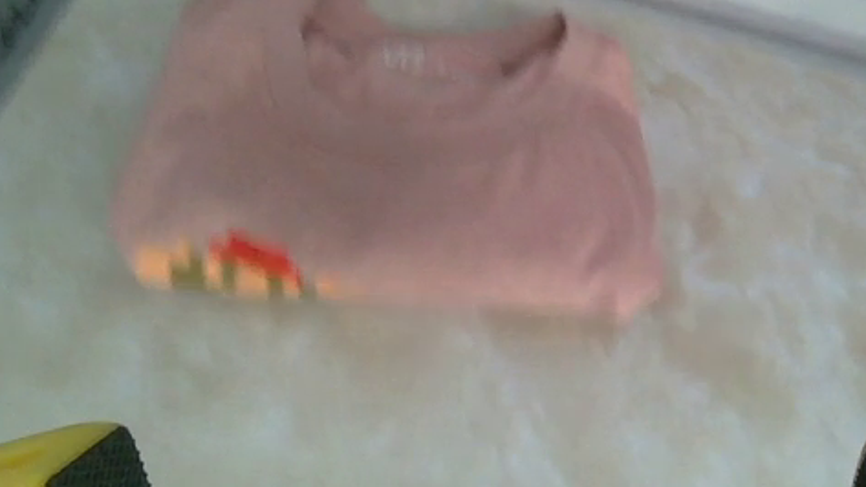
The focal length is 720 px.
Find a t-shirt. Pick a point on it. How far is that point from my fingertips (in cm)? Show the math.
Where the fingertips would meet: at (495, 466), depth ≈ 9.4 cm
T-shirt: at (328, 152), depth ≈ 33.1 cm
Forward = object depth - fingertip depth = 33.1 - 9.4 = 23.7 cm
Right of the fingertips ≈ -7.5 cm
Down from the fingertips ≈ -5.8 cm
Straight-line distance = √(forward² + right² + down²) = √(23.7² + (-7.5)² + (-5.8)²) = 25.5 cm
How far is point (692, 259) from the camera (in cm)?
39.8
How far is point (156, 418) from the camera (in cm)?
30.4
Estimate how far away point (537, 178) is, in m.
0.337
